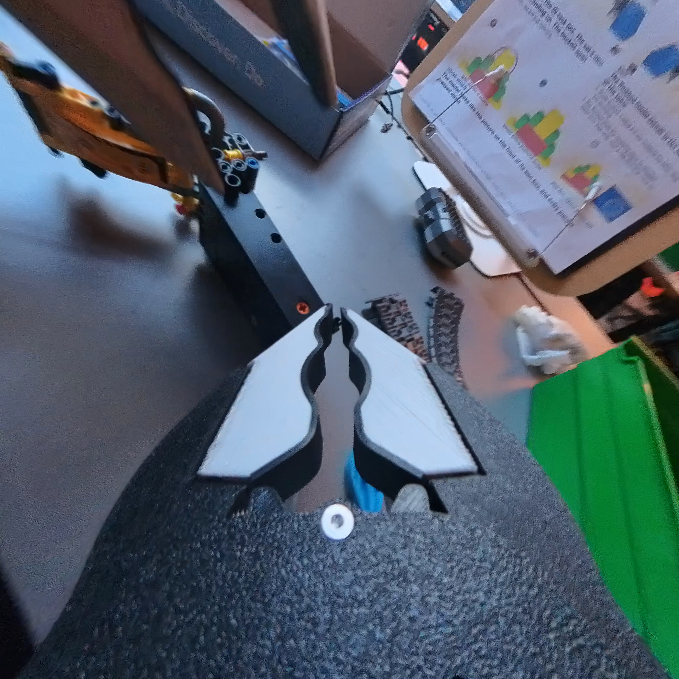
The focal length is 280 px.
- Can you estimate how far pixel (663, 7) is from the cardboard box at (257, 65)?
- approximately 0.392 metres
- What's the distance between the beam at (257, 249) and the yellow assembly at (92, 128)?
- approximately 0.094 metres
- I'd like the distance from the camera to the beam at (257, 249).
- approximately 0.147 metres
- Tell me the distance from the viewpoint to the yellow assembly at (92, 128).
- approximately 0.137 metres
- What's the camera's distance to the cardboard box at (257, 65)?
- approximately 0.280 metres
